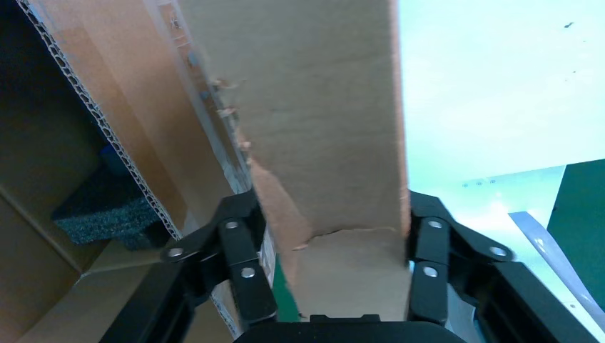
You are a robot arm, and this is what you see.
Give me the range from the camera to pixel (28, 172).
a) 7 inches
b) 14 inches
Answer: b
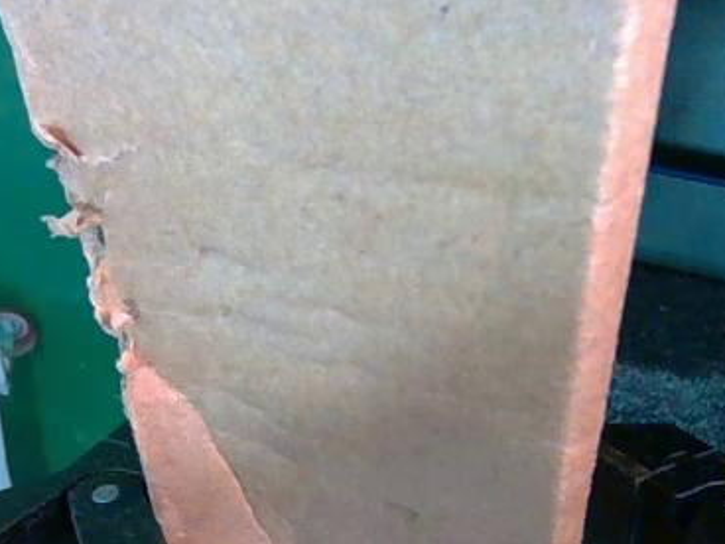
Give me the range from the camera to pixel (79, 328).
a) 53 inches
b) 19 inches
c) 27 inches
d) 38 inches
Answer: a
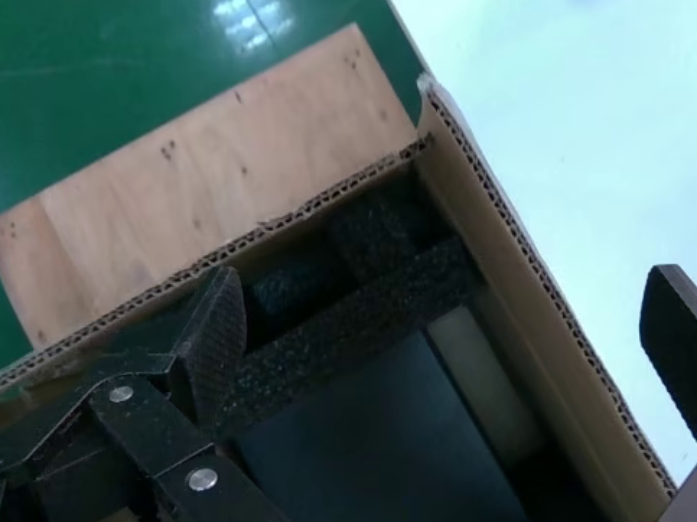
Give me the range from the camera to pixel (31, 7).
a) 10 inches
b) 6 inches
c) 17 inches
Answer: c
